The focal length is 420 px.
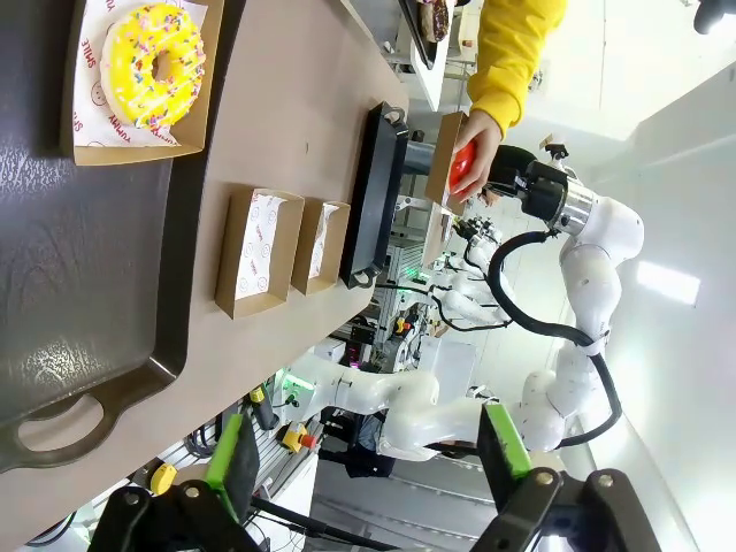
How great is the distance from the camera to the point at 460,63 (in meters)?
3.890

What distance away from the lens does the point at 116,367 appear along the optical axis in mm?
307

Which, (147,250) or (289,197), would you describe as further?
(289,197)

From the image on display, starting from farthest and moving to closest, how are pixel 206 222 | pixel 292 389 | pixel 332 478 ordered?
pixel 332 478, pixel 292 389, pixel 206 222

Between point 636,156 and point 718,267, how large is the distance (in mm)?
2017

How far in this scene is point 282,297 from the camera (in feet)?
1.806

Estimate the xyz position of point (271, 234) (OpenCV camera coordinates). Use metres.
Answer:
(-0.124, -0.062, 0.532)

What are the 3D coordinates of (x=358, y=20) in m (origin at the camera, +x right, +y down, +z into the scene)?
(-0.014, -0.442, 0.609)

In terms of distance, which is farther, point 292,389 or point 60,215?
point 292,389

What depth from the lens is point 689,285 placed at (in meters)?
2.237

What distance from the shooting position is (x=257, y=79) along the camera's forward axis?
40.6cm

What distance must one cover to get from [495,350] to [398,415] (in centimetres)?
367.3

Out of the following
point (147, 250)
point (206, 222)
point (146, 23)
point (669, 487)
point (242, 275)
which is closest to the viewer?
point (146, 23)

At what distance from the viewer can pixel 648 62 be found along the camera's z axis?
3.373 m

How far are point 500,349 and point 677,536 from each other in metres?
2.940

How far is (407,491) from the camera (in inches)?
141.37

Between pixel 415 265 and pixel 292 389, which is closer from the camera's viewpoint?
pixel 292 389

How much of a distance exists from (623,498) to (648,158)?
4246 mm

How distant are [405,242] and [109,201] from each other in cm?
264.5

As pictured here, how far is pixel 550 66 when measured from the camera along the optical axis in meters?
4.023

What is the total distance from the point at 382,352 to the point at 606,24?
4.387 m

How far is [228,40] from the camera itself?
305 millimetres

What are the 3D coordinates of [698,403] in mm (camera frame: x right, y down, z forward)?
(1944, 713, 1800)
